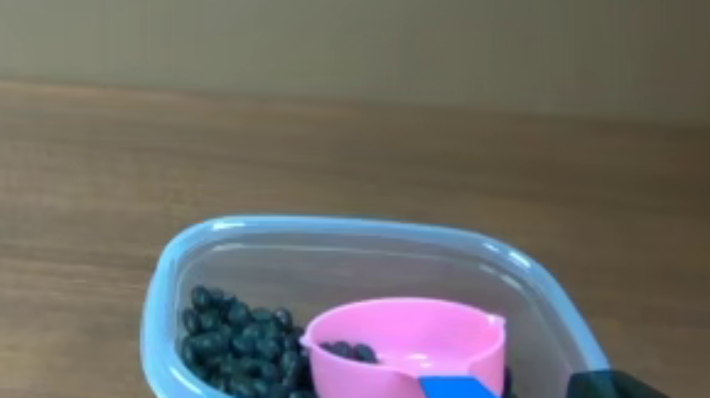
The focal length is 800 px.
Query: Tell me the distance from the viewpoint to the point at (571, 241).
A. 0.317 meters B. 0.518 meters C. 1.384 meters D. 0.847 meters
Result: B
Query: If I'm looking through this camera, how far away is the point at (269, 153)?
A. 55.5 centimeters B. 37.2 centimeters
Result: A
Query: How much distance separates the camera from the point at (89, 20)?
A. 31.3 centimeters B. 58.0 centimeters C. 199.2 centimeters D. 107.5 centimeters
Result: B
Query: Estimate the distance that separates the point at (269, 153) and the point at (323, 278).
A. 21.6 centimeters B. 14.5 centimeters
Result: A
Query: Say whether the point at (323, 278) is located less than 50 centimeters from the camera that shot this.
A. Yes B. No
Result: A
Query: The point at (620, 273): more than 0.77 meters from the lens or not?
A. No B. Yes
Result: A
